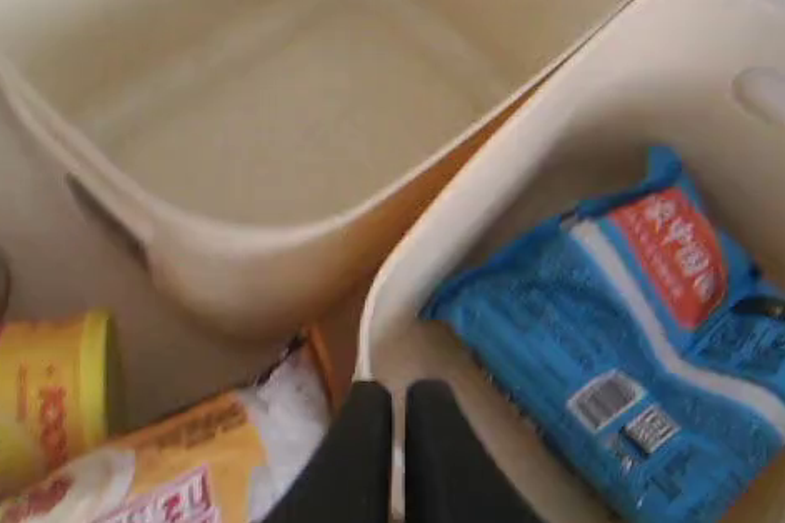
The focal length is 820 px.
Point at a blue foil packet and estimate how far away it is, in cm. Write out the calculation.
Position in the image: (632, 328)
Edge pixels: (540, 227), (773, 459)
Apparent size = √((773 − 540)² + (459 − 227)²) = 329 px
True size ≈ 12.8 cm
Distance from the camera = focal length × true size ÷ apparent size = 820 × 12.8 ÷ 329 = 31.9 cm
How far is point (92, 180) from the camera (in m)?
0.290
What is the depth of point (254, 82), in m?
0.432
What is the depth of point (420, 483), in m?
0.090
